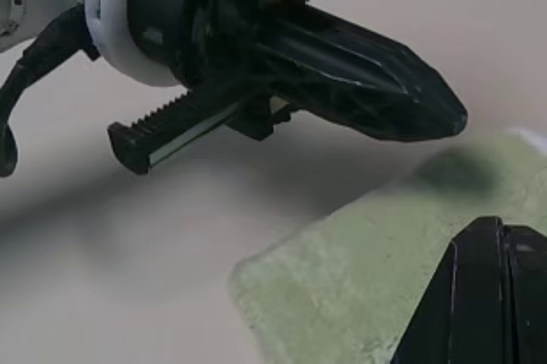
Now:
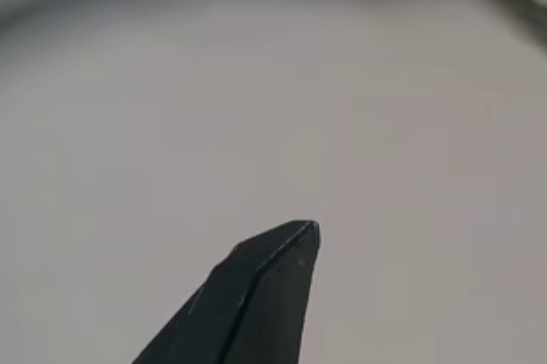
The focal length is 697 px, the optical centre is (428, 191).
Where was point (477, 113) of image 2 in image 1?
hidden
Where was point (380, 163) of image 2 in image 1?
out of view
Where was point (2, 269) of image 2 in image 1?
out of view
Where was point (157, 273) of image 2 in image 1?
out of view
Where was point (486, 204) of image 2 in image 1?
out of view
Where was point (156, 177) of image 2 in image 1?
out of view
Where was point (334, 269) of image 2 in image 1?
out of view
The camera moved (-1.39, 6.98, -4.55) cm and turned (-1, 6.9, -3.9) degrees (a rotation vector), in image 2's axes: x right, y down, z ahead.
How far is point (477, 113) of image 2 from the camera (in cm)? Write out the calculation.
In image 1: hidden, so can't triangulate
Estimated depth ~ 32.4 cm
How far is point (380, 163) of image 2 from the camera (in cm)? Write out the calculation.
In image 1: out of view, so can't triangulate
Estimated depth ~ 29.5 cm
